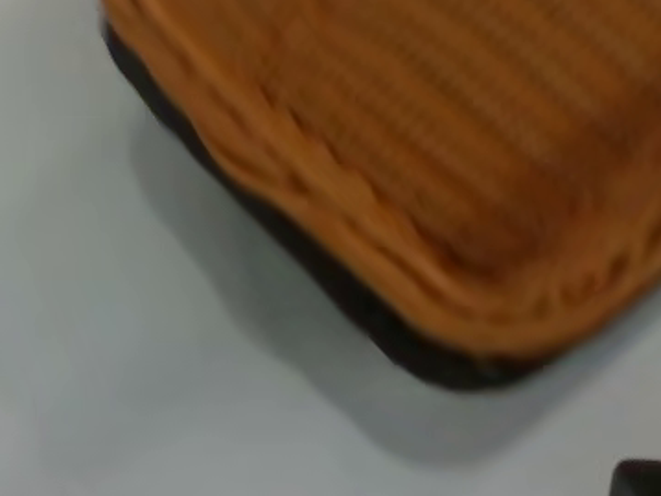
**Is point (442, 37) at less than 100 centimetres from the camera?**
yes

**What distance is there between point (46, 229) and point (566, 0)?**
It comes to 22.8 centimetres.

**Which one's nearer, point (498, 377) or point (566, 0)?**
Going with point (498, 377).

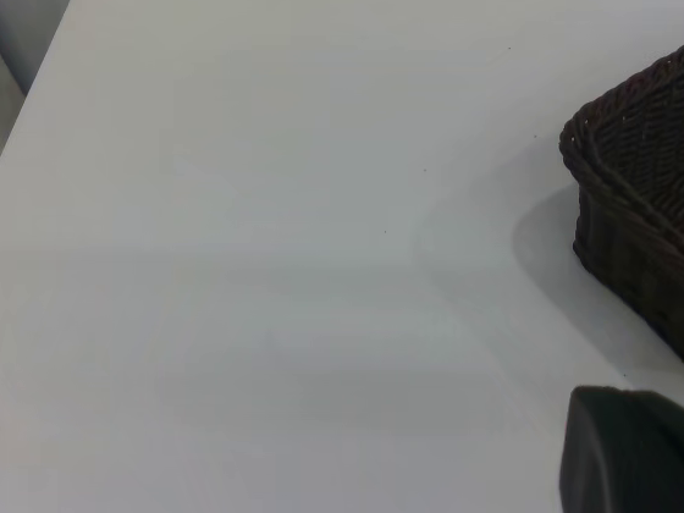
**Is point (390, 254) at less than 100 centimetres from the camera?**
yes

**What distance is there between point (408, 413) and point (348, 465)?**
It comes to 4.7 centimetres.

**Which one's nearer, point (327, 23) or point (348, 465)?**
Going with point (348, 465).

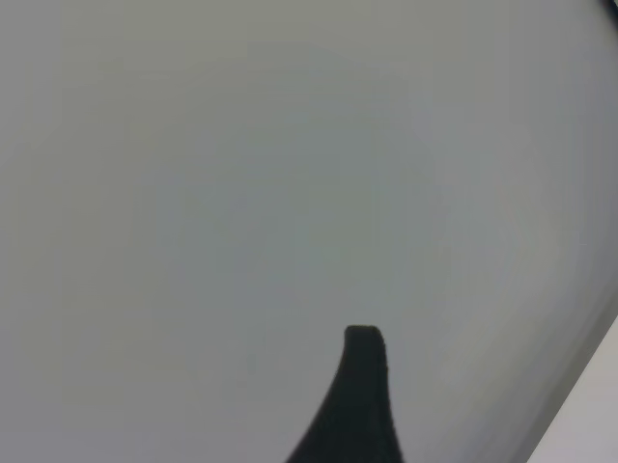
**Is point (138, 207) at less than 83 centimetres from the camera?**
yes

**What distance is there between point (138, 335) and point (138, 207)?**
It comes to 10.4 centimetres.

